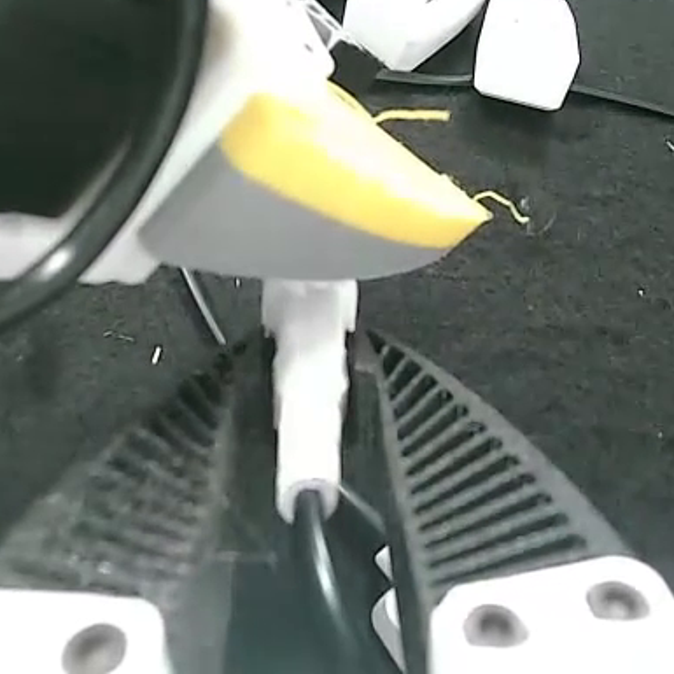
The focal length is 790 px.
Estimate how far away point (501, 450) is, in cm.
9.9
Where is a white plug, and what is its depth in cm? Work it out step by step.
Pixel: (529, 56)
Edge pixels: (480, 35), (580, 60)
Apparent span = sqrt((580 - 480)^2 + (60 - 35)^2) = 103 px
Physical span: about 3.3 cm
Distance from the camera = focal length * physical span / apparent span = 790 * 3.3 / 103 = 25.3 cm
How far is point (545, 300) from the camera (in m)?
0.232
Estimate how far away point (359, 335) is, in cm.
12.5
